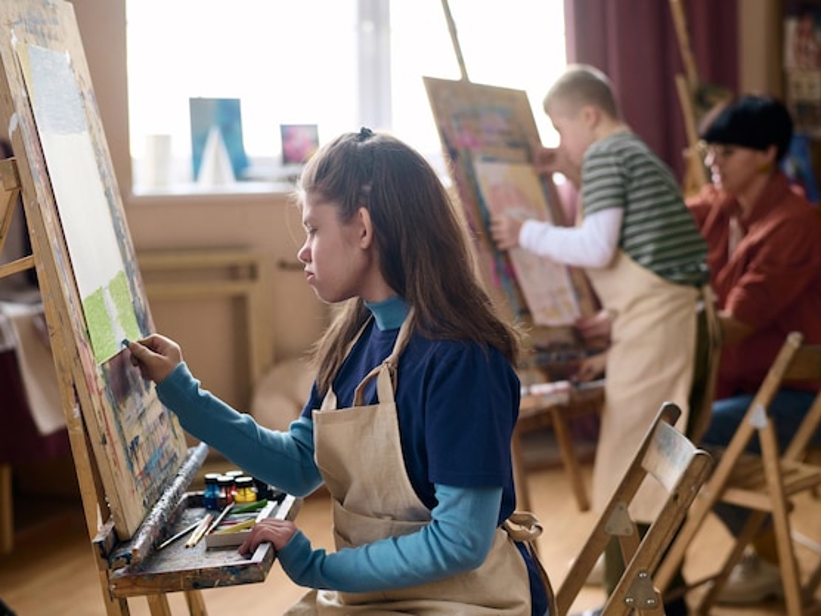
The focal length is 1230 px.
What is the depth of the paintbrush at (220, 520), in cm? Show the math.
Opposite edges: (233, 503), (206, 534)
Actual span across the view ≈ 5.3 cm
Apparent span = √((233 - 206)² + (534 - 503)²) = 41 px
Distance from the camera = focal length × actual span / apparent span = 1230 × 5.3 / 41 = 159.0 cm
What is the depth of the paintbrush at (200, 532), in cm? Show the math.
Opposite edges: (212, 514), (188, 547)
Actual span across the view ≈ 5.1 cm
Apparent span = √((212 - 188)² + (547 - 514)²) = 41 px
Distance from the camera = focal length × actual span / apparent span = 1230 × 5.1 / 41 = 153.0 cm
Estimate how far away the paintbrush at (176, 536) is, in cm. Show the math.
Opposite edges: (157, 547), (200, 521)
Actual span across the view ≈ 6.2 cm
Apparent span = √((200 - 157)² + (547 - 521)²) = 50 px
Distance from the camera = focal length × actual span / apparent span = 1230 × 6.2 / 50 = 152.5 cm
